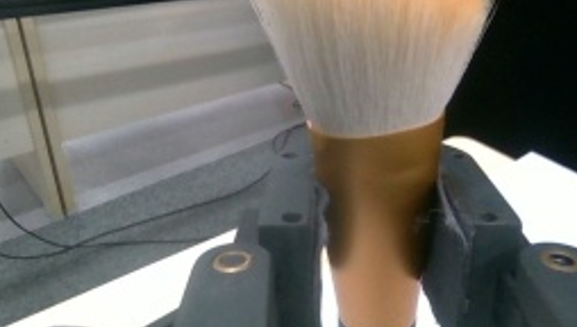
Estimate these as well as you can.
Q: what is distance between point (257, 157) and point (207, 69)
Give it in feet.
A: 1.3 feet
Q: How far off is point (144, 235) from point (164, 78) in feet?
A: 1.5 feet
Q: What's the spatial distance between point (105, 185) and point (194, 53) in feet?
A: 1.6 feet
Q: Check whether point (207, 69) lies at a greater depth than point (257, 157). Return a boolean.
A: False
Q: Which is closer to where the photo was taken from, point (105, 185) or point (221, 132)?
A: Point (105, 185)
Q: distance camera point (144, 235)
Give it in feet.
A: 4.7 feet
